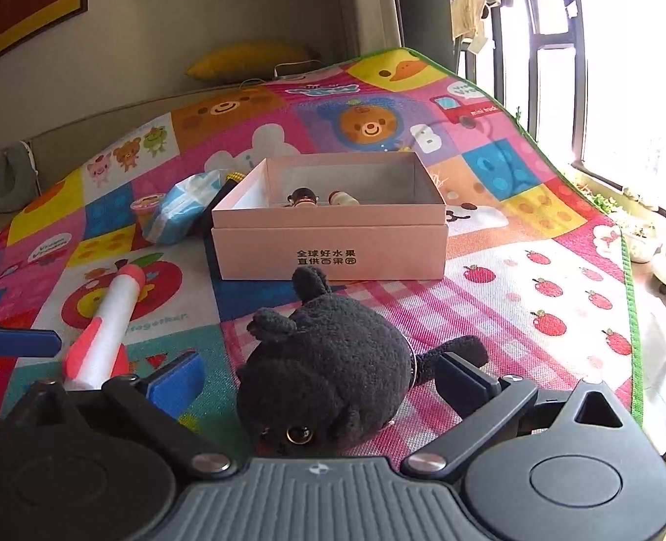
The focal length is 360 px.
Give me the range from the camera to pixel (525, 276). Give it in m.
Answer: 0.308 meters
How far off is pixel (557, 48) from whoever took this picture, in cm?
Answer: 207.6 centimeters
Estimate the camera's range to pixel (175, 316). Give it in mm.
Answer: 284 millimeters
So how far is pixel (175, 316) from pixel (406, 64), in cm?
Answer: 67.9 centimeters
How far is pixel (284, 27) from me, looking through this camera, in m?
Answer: 1.154 meters
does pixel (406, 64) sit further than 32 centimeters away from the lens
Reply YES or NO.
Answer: YES
